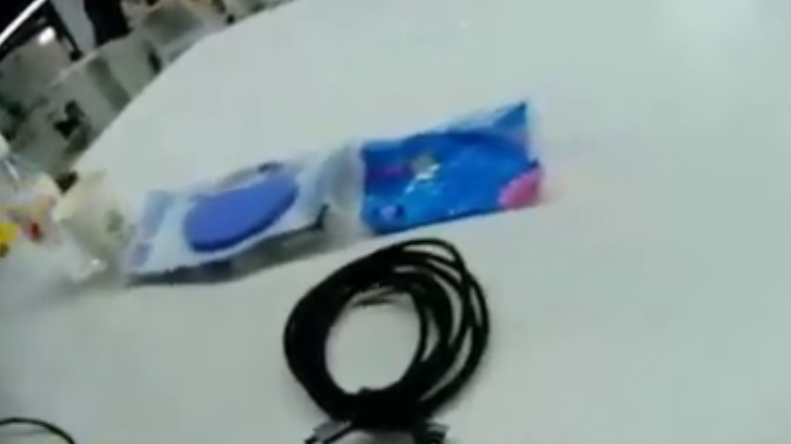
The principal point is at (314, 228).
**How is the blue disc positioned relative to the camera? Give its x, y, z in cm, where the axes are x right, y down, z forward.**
(-8.8, -2.3, 37.1)

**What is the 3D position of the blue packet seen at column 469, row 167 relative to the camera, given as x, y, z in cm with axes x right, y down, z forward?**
(9.2, -5.4, 30.4)

